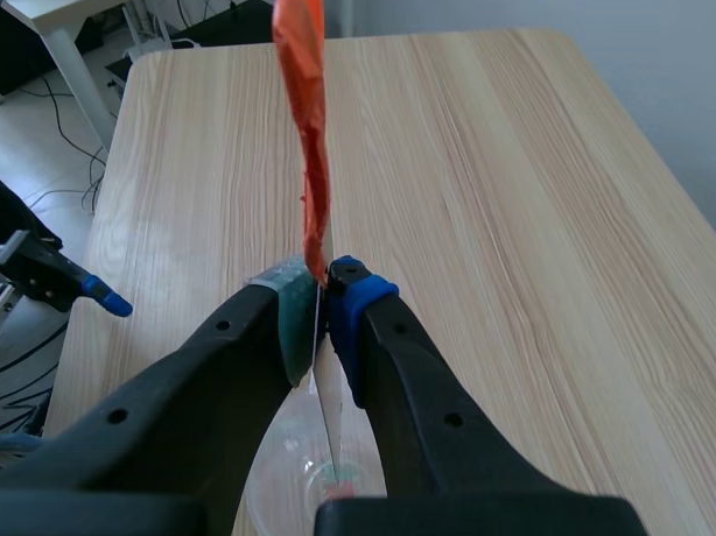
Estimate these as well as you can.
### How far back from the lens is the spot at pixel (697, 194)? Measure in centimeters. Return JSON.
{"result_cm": 82.5}

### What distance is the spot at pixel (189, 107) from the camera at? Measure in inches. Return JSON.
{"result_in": 21.8}

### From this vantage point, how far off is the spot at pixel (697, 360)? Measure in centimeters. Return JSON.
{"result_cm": 36.6}

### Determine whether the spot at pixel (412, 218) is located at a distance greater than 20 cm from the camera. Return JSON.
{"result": true}

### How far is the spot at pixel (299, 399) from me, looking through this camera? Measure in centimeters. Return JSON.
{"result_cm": 35.0}

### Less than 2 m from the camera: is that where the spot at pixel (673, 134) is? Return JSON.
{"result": true}

